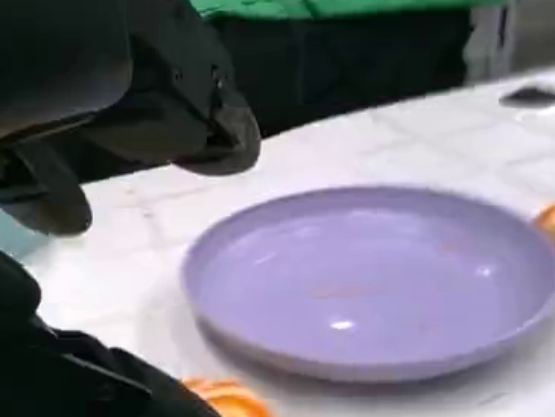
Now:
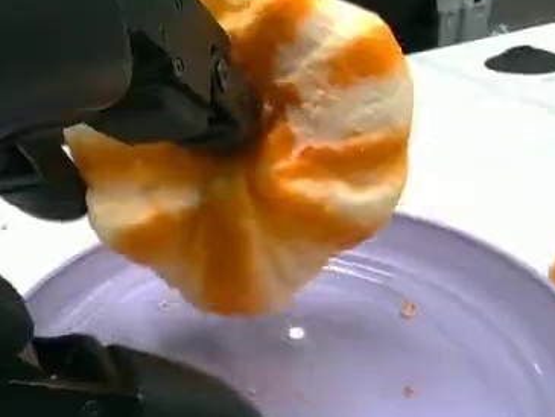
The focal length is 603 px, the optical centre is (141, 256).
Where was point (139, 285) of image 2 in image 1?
[261, 236]
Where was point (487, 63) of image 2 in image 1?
[501, 100]
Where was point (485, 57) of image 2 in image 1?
[500, 95]
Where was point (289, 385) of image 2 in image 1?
[364, 286]
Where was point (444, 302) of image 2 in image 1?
[461, 240]
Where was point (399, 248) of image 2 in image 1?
[431, 212]
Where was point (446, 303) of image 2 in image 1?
[462, 241]
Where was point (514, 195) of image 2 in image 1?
[515, 187]
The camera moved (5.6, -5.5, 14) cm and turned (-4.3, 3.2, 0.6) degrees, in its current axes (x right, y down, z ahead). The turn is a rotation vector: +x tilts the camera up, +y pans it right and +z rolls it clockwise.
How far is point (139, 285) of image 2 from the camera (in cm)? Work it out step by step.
In image 1: (261, 236)
Lens distortion: small
Corrected for the turn = (261, 236) rotated by (4.3, -3.2, -0.6) degrees = (226, 190)
Disparity in y = 190 - 285 = -95 px
Pixels from centre = 190 - 256 = -66 px
Depth = (focal length × move down - pixels from centre × move ahead) / disparity = (603 × (-5.5) - (-66) × 14) / (-95) = (-3316.5 - (-924)) / (-95) = -2392.5 / (-95) = 25.2 cm
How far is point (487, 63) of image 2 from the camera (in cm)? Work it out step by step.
In image 1: (501, 100)
Lens distortion: too large to triangulate
Depth by eye ≈ 48.8 cm
